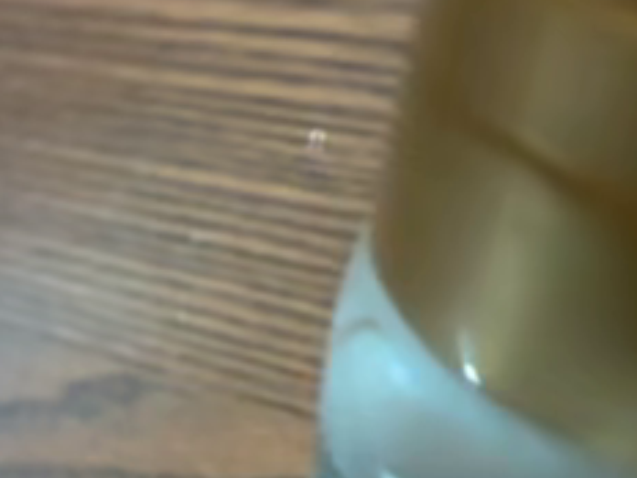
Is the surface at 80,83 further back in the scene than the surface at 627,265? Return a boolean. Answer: True
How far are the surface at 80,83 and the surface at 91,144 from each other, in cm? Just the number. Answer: 0.9
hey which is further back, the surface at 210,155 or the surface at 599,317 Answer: surface at 210,155
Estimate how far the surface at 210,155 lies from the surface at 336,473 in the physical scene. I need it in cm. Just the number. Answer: 6.8
